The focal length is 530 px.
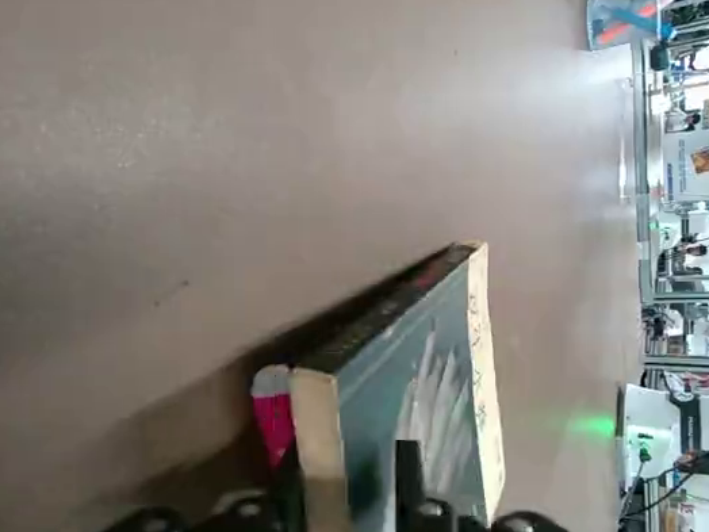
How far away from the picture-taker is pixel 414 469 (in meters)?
0.127

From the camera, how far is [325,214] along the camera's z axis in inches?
8.04

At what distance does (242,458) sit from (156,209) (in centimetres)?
7.9

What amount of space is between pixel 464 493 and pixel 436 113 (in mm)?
204

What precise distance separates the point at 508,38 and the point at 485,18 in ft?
0.184

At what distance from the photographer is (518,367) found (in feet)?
1.396

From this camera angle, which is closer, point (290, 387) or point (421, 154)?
point (290, 387)

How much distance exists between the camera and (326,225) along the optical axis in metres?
0.205

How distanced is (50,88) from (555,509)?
0.578 m

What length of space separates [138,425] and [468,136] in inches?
10.88

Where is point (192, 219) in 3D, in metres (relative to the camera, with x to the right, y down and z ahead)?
(-0.045, -0.013, 0.151)

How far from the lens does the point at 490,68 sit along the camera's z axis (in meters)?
0.387

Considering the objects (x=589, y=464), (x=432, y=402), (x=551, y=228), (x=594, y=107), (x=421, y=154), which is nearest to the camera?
(x=432, y=402)

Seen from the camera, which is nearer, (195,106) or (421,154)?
(195,106)

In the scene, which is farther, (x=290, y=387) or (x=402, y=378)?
(x=402, y=378)

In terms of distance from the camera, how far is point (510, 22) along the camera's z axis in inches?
17.22

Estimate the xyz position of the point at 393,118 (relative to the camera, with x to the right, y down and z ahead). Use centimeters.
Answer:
(1.9, -7.0, 25.4)

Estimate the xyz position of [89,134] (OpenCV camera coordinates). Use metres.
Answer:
(-0.061, -0.030, 0.127)

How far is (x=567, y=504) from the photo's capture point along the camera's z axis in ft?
1.896

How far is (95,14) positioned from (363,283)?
13.3 cm

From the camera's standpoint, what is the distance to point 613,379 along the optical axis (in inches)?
38.87

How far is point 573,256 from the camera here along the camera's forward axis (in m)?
0.643

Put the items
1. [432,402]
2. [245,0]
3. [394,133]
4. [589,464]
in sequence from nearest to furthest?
[245,0] → [432,402] → [394,133] → [589,464]
